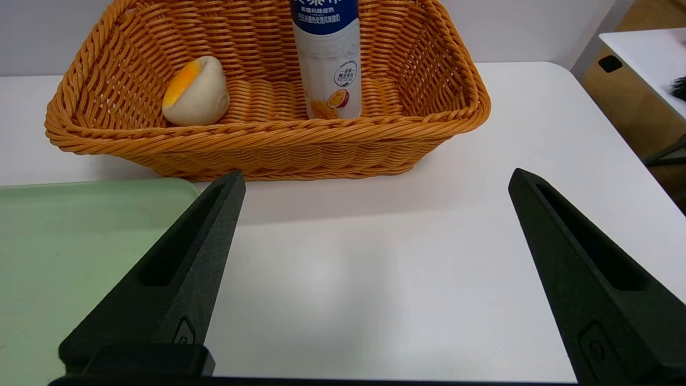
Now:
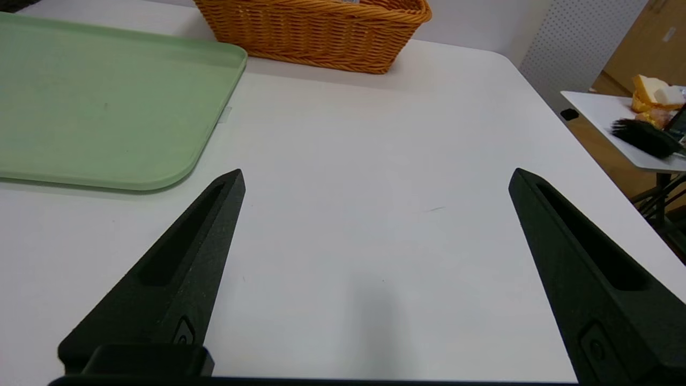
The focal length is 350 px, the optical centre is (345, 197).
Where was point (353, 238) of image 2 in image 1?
out of view
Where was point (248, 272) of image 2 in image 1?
out of view
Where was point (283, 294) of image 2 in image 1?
out of view
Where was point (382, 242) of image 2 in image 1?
out of view
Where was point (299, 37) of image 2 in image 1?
[278, 161]
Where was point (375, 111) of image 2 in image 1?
[412, 272]
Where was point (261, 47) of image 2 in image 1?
[225, 174]
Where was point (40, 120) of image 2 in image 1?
out of view
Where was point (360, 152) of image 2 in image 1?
out of view
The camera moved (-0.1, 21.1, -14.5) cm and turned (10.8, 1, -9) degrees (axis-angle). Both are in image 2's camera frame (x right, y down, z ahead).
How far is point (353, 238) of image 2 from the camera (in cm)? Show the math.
Match in image 1: out of view, so can't triangulate
Estimated depth ≈ 25.2 cm
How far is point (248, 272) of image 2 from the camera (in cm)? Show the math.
Match in image 1: out of view, so can't triangulate
Estimated depth ≈ 21.9 cm
